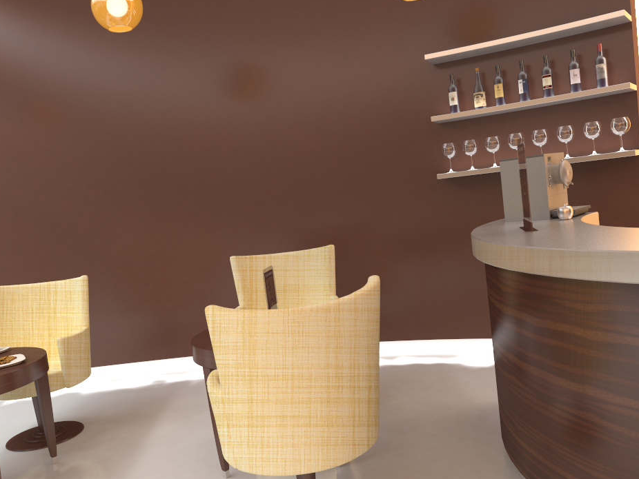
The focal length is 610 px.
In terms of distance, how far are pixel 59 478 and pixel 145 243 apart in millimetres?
2304

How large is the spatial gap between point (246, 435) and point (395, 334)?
286 centimetres

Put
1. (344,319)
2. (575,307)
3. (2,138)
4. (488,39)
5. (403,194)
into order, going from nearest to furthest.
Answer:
(575,307), (344,319), (488,39), (403,194), (2,138)

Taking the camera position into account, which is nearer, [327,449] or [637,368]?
[637,368]

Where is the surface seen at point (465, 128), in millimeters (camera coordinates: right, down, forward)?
(1102, -838, 4625)

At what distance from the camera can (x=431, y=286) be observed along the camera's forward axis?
4.87 meters

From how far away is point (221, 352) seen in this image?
225cm

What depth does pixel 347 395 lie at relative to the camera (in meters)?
2.29

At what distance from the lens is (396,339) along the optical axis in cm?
501

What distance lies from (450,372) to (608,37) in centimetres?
251

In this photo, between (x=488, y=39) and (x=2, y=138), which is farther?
(x=2, y=138)

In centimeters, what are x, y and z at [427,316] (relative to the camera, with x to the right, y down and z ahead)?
(87, 62, 491)

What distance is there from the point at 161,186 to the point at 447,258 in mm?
2462

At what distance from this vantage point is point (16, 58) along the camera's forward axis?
5.15 metres

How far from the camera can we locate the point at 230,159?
5.14 metres

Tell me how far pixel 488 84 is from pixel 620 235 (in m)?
2.59

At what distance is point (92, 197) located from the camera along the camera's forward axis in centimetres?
524

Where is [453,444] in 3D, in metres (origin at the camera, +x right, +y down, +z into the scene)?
(0.69, 1.07, 3.17)

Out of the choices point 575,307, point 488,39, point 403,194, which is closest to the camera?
point 575,307

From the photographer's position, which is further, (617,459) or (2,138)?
(2,138)

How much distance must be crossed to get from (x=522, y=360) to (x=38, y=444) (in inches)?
121

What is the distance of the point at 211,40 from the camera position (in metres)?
5.07

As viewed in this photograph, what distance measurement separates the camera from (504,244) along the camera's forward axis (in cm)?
236
